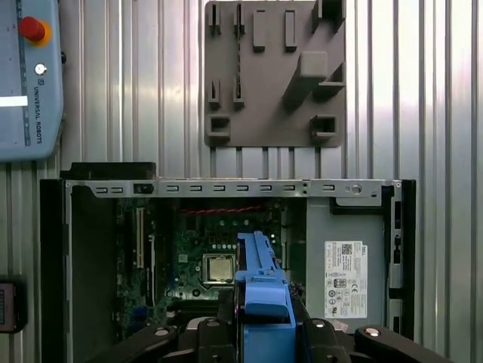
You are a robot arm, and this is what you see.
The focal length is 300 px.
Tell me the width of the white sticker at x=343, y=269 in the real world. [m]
0.042 metres.

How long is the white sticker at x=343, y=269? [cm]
7.7 centimetres.

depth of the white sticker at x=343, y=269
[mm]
297 millimetres.

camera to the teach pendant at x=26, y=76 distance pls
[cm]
41.4 centimetres.

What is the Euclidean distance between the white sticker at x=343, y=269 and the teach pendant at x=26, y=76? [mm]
483 millimetres.

